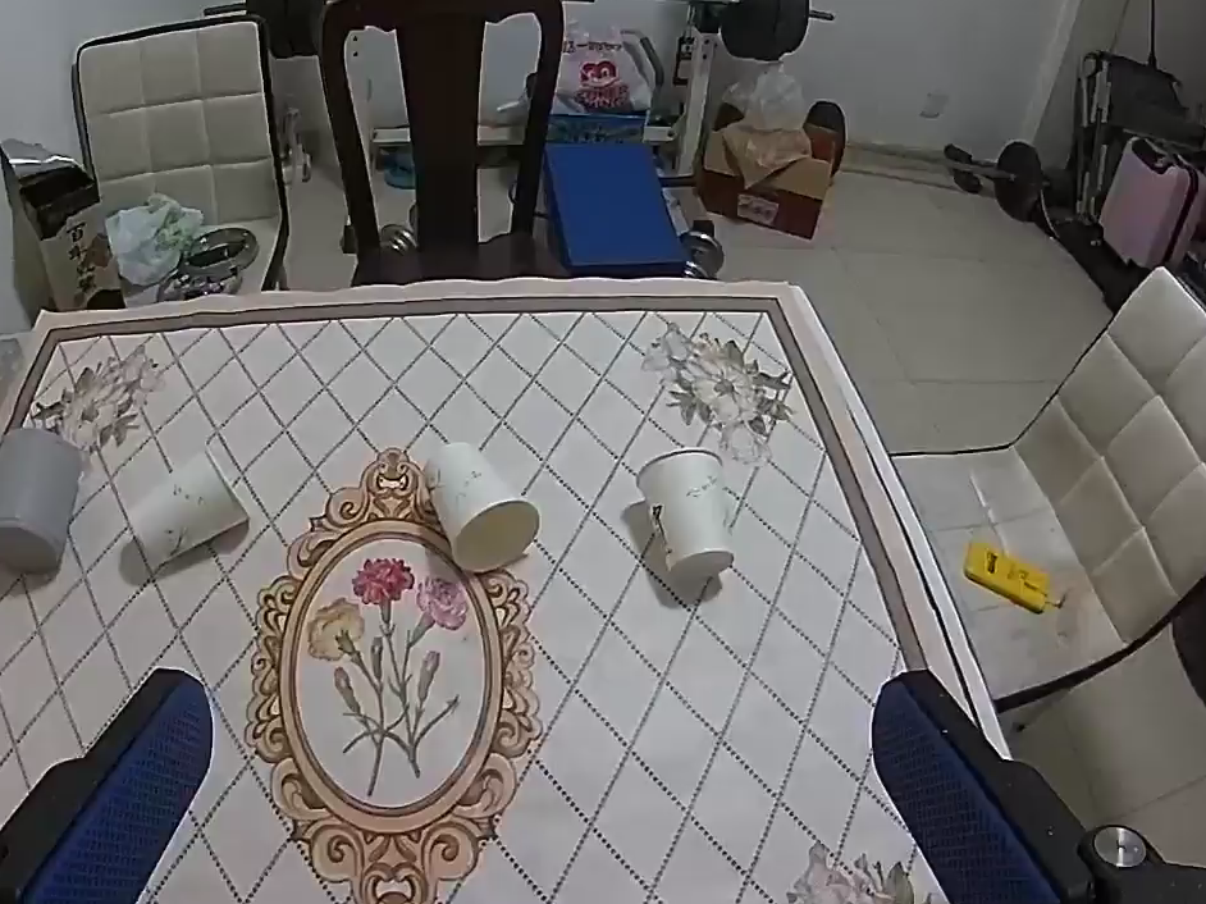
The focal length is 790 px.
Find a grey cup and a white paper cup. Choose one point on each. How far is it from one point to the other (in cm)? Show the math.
Grey cup: pixel (32, 484), depth ≈ 57.3 cm
White paper cup: pixel (487, 525), depth ≈ 59.5 cm
Offset across the image ≈ 39.3 cm
Depth offset = 59.5 - 57.3 = 2.2 cm
Distance = sqrt(offset across the image^2 + depth offset^2) = sqrt(39.3^2 + 2.2^2) = 39.4 cm
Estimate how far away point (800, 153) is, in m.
2.141
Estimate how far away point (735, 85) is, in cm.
216.6
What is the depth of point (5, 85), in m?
1.005
